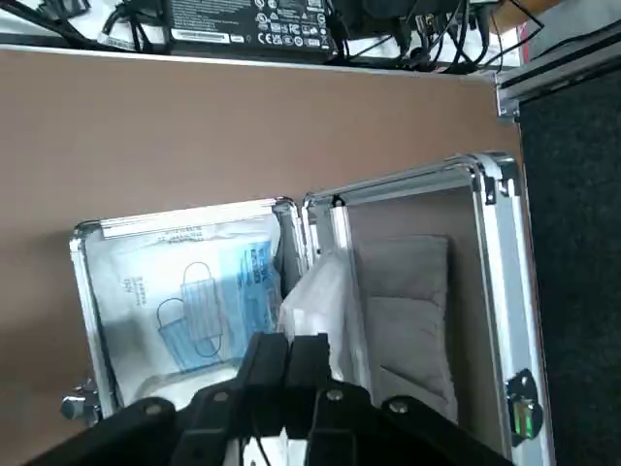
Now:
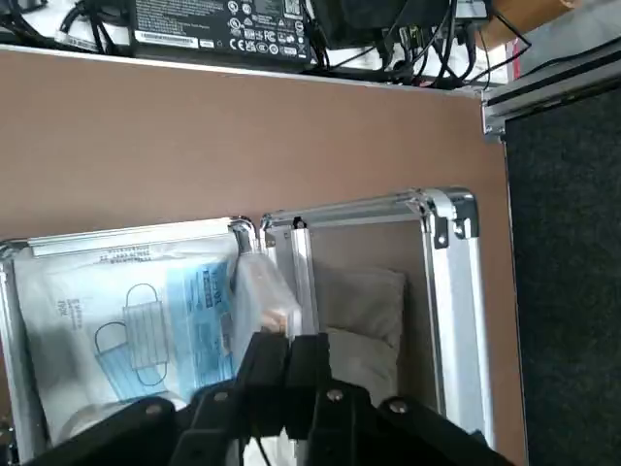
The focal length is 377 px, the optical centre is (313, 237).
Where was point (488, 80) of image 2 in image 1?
[501, 63]
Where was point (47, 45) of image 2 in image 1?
[90, 46]
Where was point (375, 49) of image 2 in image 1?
[392, 38]
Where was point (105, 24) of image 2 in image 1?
[143, 25]
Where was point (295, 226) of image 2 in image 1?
[334, 205]
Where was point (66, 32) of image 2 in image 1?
[107, 34]
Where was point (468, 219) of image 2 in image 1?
[511, 180]
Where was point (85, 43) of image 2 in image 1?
[124, 43]
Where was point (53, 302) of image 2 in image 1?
[120, 280]
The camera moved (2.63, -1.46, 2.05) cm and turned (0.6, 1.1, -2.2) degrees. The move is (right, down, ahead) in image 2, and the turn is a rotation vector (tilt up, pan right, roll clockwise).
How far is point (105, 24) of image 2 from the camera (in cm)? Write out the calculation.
Match in image 1: (143, 25)
Lens distortion: small
With the camera's turn undone = (143, 25) rotated by (-0.6, -1.1, 2.2) degrees = (144, 22)
Parallax in x = 144 - 105 = 39 px
Pixels from centre = 144 - 313 = -169 px
Depth = (focal length × move right - pixels from centre × move ahead) / parallax = (377 × 2.63 - (-169) × 2.05) / 39 = (991.51 - (-346.45)) / 39 = 1337.96 / 39 = 34.3 cm
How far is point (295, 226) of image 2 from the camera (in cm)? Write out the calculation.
Match in image 1: (334, 205)
Lens distortion: small
With the camera's turn undone = (334, 205) rotated by (-0.6, -1.1, 2.2) degrees = (328, 210)
Parallax in x = 328 - 295 = 33 px
Pixels from centre = 328 - 313 = 15 px
Depth = (focal length × move right - pixels from centre × move ahead) / parallax = (377 × 2.63 - 15 × 2.05) / 33 = (991.51 - 30.75) / 33 = 960.76 / 33 = 29.1 cm
